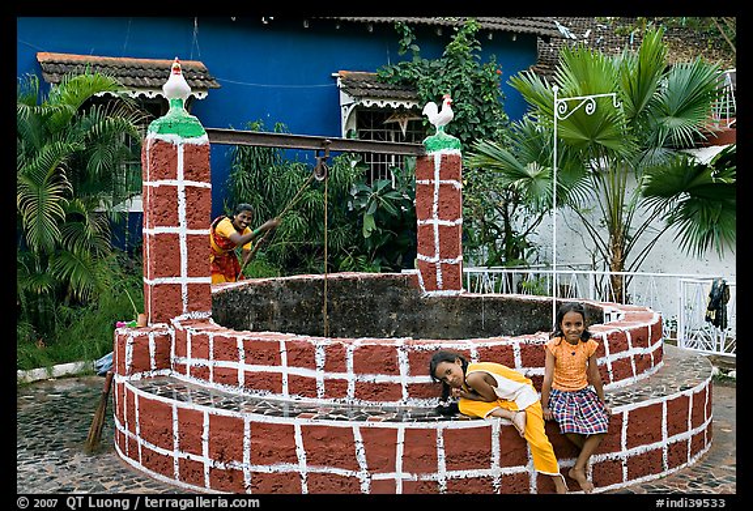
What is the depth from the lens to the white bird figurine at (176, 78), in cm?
629.7
